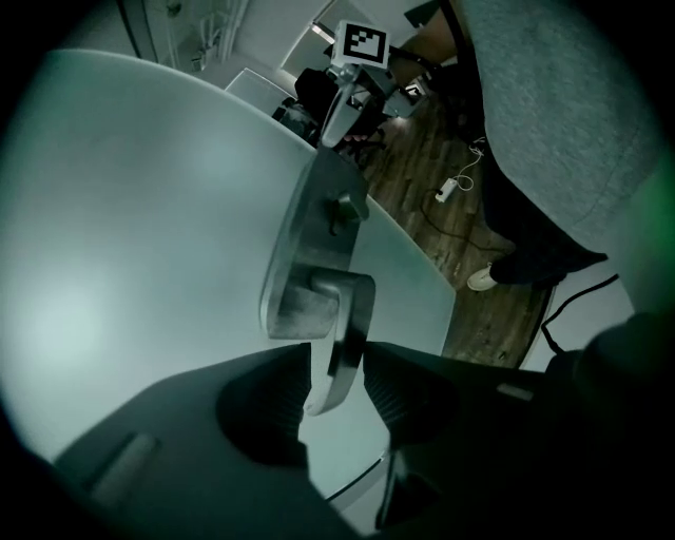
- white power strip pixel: (449, 191)
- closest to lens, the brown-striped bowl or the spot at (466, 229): Can't see any brown-striped bowl.
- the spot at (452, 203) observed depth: 89 centimetres.
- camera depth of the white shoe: 65 centimetres.
